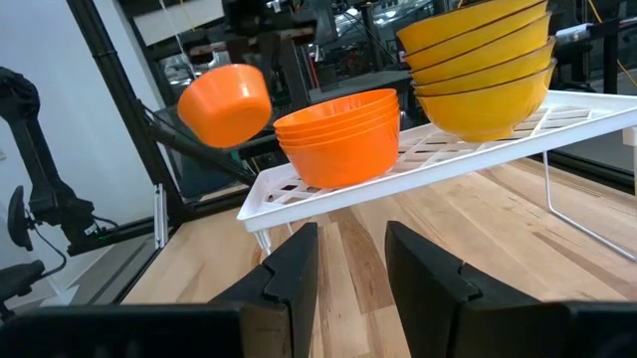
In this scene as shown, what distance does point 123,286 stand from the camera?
1.856 feet

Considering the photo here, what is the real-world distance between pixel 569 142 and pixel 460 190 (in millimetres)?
276

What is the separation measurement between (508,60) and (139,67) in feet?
11.318

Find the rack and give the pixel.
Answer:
(437,158)

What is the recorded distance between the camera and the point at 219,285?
47.4cm

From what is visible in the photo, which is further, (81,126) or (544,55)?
(81,126)

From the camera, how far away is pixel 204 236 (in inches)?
26.28

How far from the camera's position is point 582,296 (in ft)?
0.930

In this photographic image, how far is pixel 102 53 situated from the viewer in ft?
2.058

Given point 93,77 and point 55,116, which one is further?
point 93,77

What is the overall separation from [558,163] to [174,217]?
2.611 ft

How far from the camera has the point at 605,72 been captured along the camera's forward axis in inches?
111.38

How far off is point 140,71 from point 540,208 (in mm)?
3418

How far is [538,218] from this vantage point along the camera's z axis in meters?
0.405

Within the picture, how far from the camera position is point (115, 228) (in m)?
0.833

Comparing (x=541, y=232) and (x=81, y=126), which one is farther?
(x=81, y=126)

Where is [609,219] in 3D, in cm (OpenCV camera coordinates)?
(33.1, 4.5, 36.5)

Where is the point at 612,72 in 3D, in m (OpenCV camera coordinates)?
(2.544, -0.944, 2.780)
